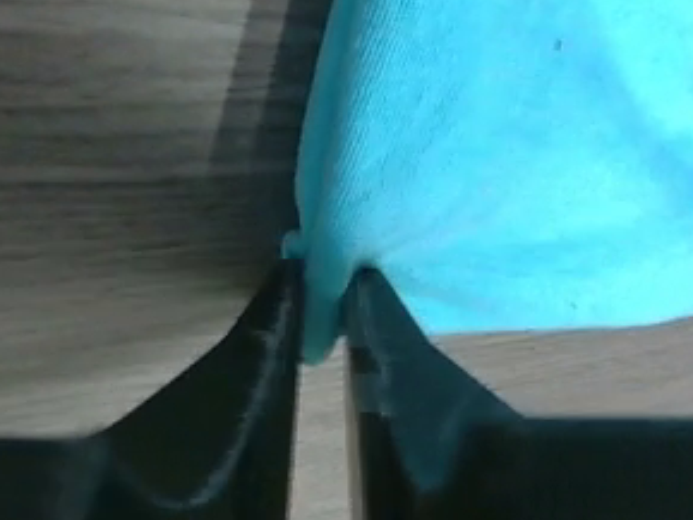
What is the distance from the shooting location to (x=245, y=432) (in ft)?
0.271

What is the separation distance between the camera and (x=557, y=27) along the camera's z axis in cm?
14.5

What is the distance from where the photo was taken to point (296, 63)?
13.0 centimetres

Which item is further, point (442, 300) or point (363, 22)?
point (442, 300)

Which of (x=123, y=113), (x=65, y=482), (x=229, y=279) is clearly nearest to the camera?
(x=65, y=482)

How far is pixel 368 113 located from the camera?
13.2 cm

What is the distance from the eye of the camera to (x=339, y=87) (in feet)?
0.427

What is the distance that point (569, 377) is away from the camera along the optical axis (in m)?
0.221

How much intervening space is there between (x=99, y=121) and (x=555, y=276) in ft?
0.306

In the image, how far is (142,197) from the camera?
0.418ft

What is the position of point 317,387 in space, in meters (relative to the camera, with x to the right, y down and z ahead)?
(-0.005, 0.022, 0.172)

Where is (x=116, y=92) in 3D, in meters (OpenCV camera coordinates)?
(-0.029, -0.021, 0.116)

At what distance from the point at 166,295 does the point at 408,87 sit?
0.047m

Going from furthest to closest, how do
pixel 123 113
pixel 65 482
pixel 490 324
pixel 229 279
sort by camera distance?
pixel 490 324
pixel 229 279
pixel 123 113
pixel 65 482

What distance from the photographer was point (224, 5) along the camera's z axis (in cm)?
11.8

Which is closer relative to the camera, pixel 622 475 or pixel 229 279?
pixel 622 475

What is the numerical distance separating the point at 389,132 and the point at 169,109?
0.108ft

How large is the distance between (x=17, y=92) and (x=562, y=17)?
0.083 m

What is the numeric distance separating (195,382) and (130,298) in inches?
1.66

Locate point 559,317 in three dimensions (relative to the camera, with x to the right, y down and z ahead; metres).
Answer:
(0.041, 0.011, 0.183)

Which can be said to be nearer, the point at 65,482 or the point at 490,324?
the point at 65,482

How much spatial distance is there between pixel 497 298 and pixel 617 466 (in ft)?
0.450

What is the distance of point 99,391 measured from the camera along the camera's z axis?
0.142 meters
